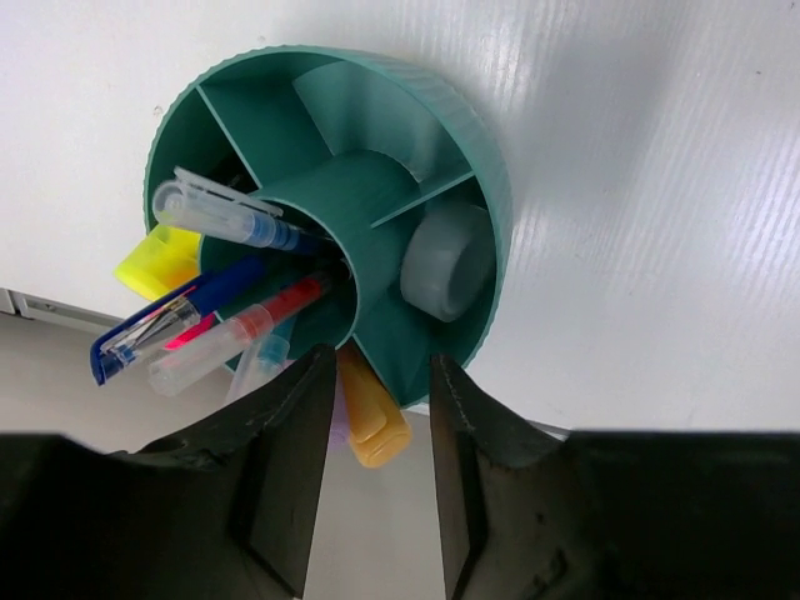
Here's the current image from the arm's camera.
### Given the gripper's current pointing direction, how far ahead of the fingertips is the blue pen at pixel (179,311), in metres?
Roughly 0.018 metres.

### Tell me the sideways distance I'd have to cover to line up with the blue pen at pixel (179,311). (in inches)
Roughly 2.7 inches to the left for the blue pen at pixel (179,311).

